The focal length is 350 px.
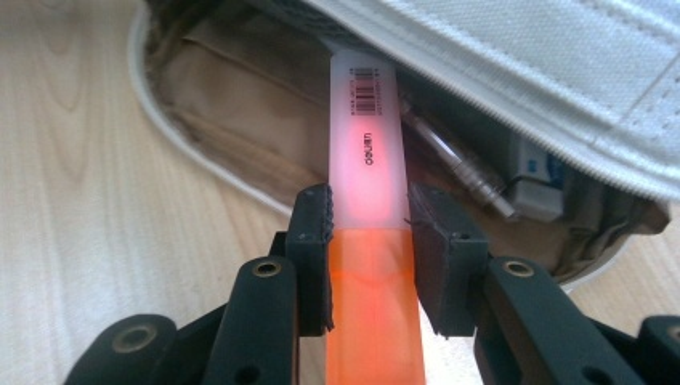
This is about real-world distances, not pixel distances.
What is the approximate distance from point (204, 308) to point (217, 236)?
0.092 ft

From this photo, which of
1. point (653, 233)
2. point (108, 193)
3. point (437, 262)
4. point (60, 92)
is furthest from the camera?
point (60, 92)

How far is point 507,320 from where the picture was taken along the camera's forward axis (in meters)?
0.058

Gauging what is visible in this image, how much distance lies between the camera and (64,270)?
13.4 centimetres

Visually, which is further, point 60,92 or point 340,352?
point 60,92

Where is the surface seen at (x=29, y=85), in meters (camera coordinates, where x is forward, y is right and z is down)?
(0.170, -0.152, -0.052)

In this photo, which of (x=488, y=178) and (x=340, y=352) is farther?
(x=488, y=178)

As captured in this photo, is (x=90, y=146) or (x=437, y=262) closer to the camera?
(x=437, y=262)

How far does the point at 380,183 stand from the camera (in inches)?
3.49

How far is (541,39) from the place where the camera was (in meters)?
0.079

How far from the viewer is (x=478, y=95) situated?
90 millimetres

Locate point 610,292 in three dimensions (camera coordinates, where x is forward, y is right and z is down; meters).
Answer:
(0.138, 0.108, 0.040)

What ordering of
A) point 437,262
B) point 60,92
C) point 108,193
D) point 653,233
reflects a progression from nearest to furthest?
point 437,262 < point 653,233 < point 108,193 < point 60,92

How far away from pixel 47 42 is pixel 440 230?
22.4 cm

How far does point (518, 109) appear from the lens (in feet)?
0.286

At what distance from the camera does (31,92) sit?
16.8cm

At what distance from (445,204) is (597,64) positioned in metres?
0.045

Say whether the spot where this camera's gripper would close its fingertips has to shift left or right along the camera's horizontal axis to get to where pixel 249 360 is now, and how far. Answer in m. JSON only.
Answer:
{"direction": "left", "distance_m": 0.021}

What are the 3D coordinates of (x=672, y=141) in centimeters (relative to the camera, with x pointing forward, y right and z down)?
(7.7, 7.4, -1.1)

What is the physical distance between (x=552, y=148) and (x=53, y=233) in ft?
0.589

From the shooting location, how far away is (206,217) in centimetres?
14.5

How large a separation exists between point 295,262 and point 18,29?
0.731 feet

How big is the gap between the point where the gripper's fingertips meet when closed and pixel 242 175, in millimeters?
60

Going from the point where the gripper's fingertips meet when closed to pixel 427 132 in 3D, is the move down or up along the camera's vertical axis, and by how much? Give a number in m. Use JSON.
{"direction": "up", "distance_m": 0.032}

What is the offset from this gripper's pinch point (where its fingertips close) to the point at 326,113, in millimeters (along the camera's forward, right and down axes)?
(46, -15, -42)

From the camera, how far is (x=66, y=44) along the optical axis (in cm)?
18.2
